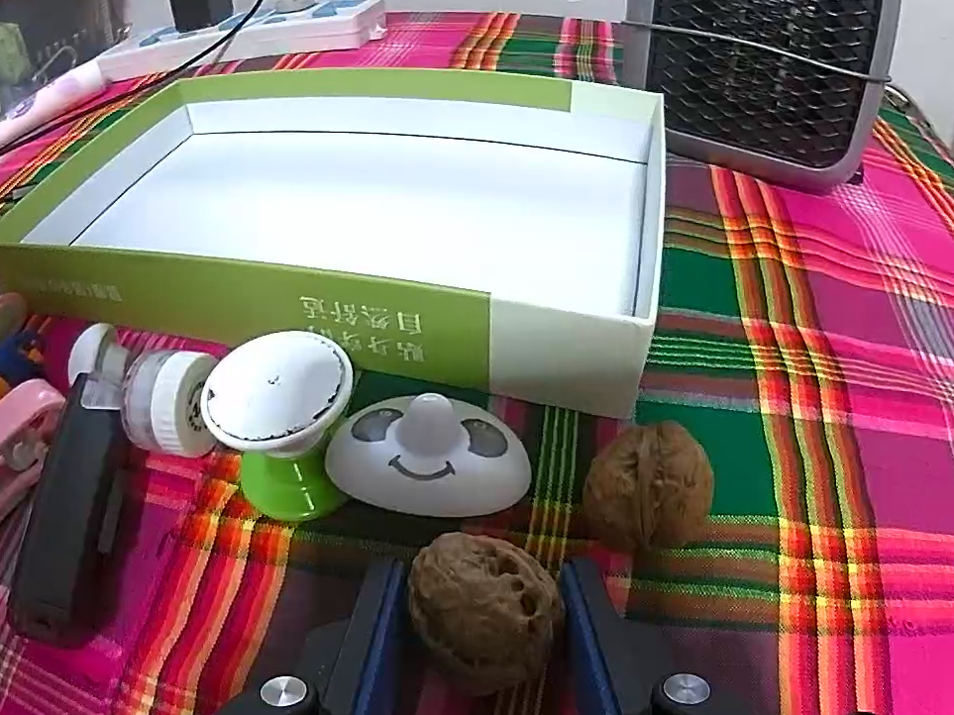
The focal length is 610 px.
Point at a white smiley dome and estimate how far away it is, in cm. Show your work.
Pixel: (426, 456)
Edge pixels: (420, 516), (441, 394)
Span in the image = √((441 − 420)² + (516 − 394)²) = 124 px
Physical span ≈ 2.5 cm
Depth = focal length × physical span ÷ span in the image = 610 × 2.5 ÷ 124 = 12.3 cm
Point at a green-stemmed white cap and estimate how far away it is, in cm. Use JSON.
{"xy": [281, 410], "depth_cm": 11.9}
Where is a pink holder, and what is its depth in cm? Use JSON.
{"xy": [0, 456], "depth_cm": 13.8}
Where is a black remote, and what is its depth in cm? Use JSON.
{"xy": [69, 520], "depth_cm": 11.4}
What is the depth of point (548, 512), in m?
0.140
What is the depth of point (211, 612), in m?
0.124
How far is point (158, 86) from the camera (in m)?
0.368
